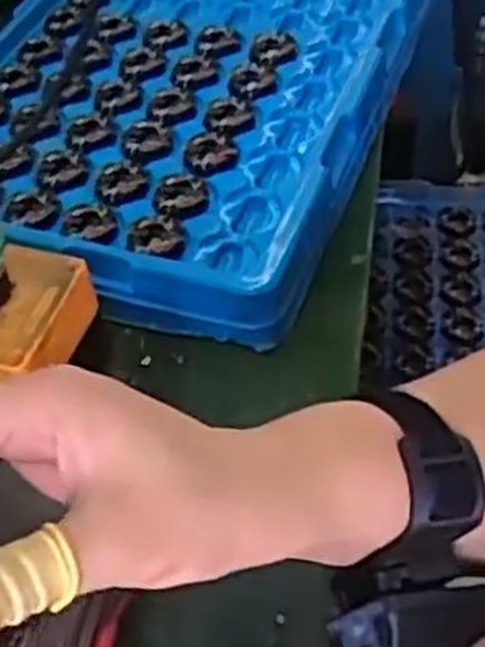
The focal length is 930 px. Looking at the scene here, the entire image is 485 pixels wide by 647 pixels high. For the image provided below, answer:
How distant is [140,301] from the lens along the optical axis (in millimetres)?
487

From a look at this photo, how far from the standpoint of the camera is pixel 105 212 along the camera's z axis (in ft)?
1.699

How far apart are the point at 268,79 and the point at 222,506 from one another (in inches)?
14.79

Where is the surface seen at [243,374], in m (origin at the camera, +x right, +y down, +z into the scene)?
(0.000, 0.025, 0.479)

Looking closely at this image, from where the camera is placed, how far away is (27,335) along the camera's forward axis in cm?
41.6

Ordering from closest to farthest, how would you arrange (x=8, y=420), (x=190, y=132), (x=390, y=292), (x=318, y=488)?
(x=8, y=420), (x=318, y=488), (x=190, y=132), (x=390, y=292)

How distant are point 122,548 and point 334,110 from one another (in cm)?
35.2

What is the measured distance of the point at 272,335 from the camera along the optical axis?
0.475 meters

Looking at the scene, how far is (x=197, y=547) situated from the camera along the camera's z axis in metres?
0.279

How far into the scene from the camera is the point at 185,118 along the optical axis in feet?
1.858

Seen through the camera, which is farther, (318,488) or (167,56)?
(167,56)

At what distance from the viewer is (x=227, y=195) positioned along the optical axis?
1.726 feet

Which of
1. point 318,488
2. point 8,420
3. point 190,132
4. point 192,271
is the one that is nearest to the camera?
point 8,420

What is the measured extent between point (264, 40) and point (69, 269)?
25.7cm

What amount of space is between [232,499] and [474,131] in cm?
88.2

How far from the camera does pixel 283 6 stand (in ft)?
2.154

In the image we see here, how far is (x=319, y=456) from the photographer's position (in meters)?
0.312

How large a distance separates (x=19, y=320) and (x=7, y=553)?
18.5cm

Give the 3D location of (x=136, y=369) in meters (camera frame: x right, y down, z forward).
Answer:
(-0.055, 0.023, 0.485)

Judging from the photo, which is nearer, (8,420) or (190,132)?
(8,420)

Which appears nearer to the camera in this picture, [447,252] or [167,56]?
[167,56]

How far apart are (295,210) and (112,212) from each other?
10.6 cm

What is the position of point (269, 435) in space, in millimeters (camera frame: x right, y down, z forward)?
(8, 36, 315)
